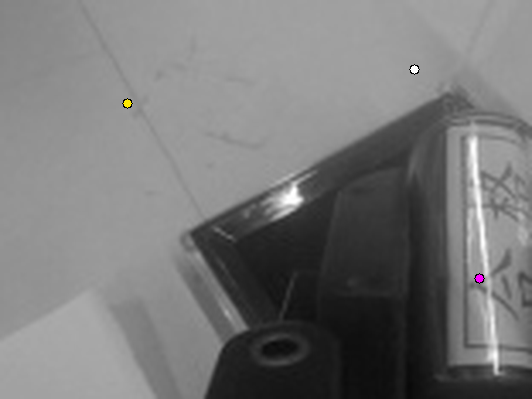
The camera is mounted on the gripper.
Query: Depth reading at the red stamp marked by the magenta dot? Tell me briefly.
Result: 86 millimeters.
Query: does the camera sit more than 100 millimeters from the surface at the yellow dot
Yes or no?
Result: Yes
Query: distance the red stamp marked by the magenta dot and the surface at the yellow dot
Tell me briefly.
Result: About 170 millimeters apart.
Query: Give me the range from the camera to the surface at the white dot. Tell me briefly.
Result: 229 millimeters.
